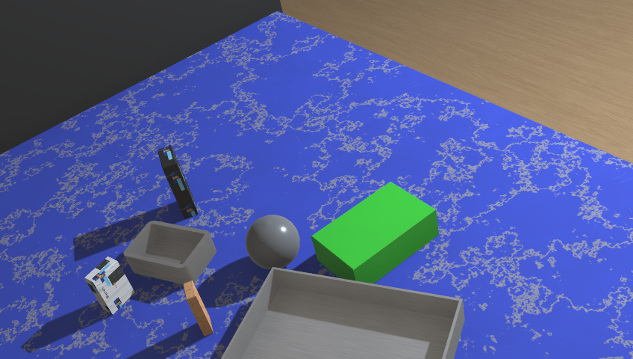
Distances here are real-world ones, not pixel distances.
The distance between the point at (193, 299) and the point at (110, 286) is 6 inches.
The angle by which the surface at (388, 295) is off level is 90 degrees.
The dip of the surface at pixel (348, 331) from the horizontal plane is 0 degrees.
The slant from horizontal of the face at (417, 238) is 90 degrees.
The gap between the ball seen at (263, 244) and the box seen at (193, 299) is 3 inches.
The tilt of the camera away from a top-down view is 52 degrees.
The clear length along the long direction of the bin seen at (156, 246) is 3 inches.
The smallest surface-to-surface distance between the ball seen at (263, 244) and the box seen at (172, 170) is 5 inches.
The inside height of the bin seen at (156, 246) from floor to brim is 1 inch.
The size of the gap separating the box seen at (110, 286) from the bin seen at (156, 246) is 1 inch.
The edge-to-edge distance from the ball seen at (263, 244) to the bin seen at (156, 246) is 2 inches.
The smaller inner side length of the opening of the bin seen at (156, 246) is 2 inches.
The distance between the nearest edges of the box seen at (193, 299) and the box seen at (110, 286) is 4 inches.
